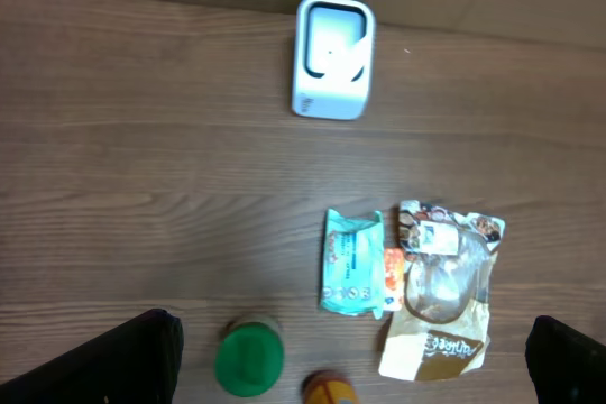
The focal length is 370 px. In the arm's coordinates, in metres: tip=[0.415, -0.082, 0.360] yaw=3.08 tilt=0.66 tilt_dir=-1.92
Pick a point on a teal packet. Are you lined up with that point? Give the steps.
Teal packet: pixel (354, 259)
Where the gripper would land if it went straight down: (285, 279)
Gap right in the picture: about 0.078 m
Gap up in the picture: about 0.026 m
Picture right, in the arm's axes = (cos(yaw), sin(yaw)) = (cos(3.08), sin(3.08)) = (-0.998, 0.062)
Picture up, in the arm's axes = (-sin(yaw), cos(yaw)) = (-0.062, -0.998)
Move = gap right * picture right + gap up * picture up = 0.078 * (-0.998, 0.062) + 0.026 * (-0.062, -0.998) = (-0.079, -0.021) m
New position = tip + move = (0.415, -0.082) + (-0.079, -0.021) = (0.336, -0.103) m
Length of the move = sqrt((-0.079)^2 + (-0.021)^2) = 0.082 m
Lined up (within 0.02 m)? 0.082 >= 0.02, so no
